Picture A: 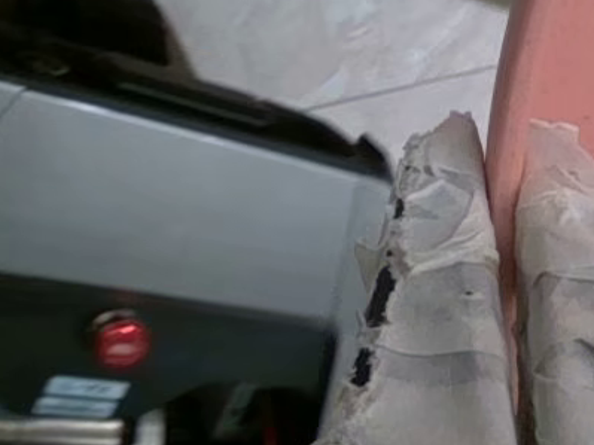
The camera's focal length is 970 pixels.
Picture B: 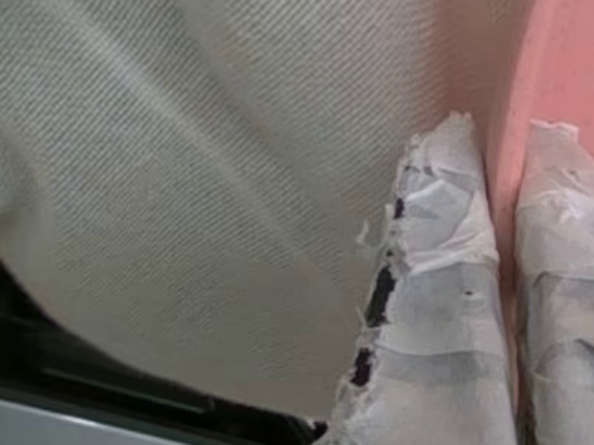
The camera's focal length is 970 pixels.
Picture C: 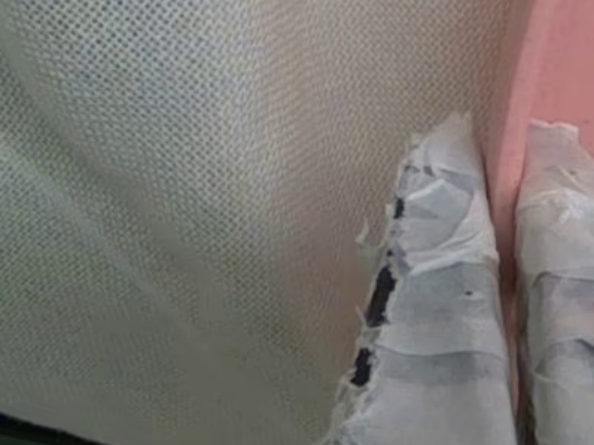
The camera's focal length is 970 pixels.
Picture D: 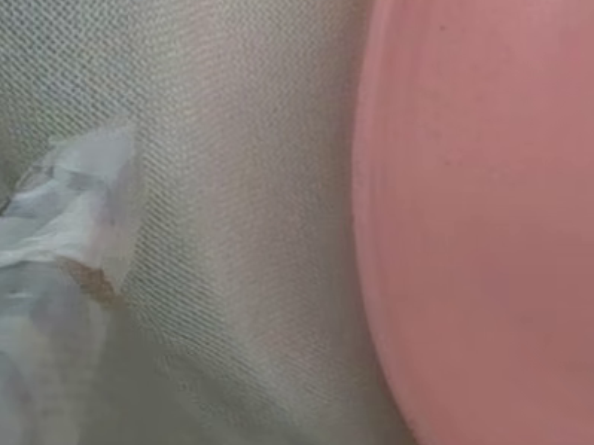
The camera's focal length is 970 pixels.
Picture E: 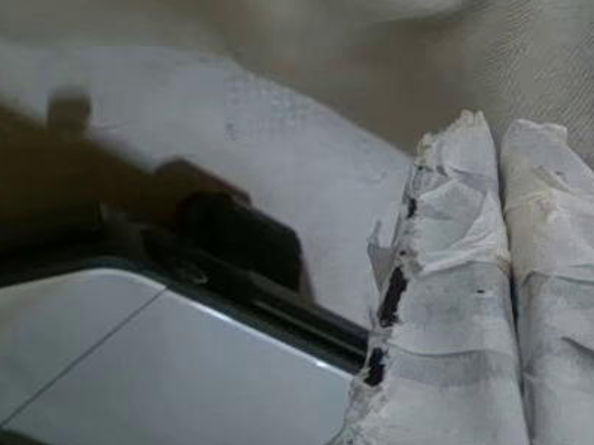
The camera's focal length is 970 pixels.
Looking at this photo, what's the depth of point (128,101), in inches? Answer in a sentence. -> Measured from the camera, point (128,101) is 25.5 inches away.
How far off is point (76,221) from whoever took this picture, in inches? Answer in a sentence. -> The camera sees point (76,221) at a depth of 17.4 inches.
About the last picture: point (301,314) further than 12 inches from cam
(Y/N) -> Y
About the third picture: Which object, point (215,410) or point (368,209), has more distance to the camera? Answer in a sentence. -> Of point (215,410) and point (368,209), the more distant from the viewpoint is point (215,410).
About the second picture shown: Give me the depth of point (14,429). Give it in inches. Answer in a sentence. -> Point (14,429) sits 16.1 inches from the camera.
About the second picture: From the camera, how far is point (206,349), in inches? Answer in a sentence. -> Judging by eye, point (206,349) is 6.7 inches from the camera.
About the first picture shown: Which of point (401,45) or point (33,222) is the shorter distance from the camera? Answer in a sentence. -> Looking at point (401,45) and point (33,222), what sits nearer the lens is point (33,222).
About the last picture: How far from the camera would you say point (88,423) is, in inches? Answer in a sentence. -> Along the camera's viewing axis, point (88,423) is 17.3 inches out.
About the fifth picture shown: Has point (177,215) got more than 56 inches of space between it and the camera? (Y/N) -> N
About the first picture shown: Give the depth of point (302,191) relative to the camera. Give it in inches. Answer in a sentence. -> Point (302,191) lies at roughly 19.4 inches from the camera.
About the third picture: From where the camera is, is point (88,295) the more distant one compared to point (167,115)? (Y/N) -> Y
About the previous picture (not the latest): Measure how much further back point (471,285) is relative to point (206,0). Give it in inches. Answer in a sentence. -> The extra depth of point (471,285) over point (206,0) is 1.6 inches.
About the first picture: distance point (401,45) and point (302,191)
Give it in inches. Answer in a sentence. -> The distance of point (401,45) from point (302,191) is about 12.7 inches.
